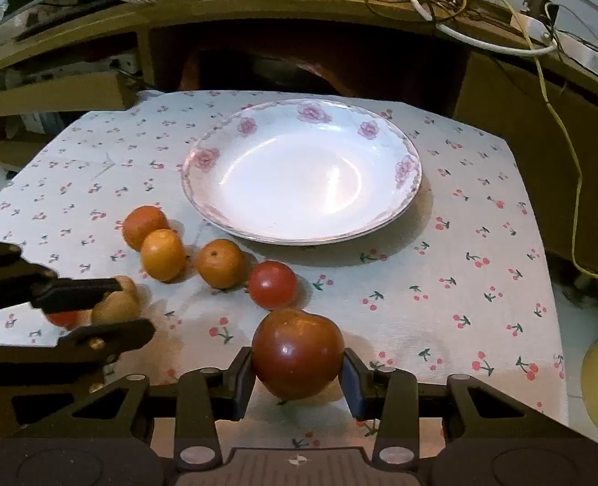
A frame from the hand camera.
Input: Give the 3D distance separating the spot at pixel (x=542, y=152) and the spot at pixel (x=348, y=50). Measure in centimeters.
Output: Straight line: 29.0 centimeters.
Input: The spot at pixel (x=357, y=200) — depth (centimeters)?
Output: About 26.0 centimeters.
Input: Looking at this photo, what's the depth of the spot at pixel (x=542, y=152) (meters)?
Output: Somewhere near 0.333 meters.
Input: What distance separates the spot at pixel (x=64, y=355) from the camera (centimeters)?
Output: I'd say 10.5 centimeters.
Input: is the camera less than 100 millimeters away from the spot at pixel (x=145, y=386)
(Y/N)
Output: Y
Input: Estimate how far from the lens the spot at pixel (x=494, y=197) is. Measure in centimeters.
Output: Looks like 27.4 centimeters.
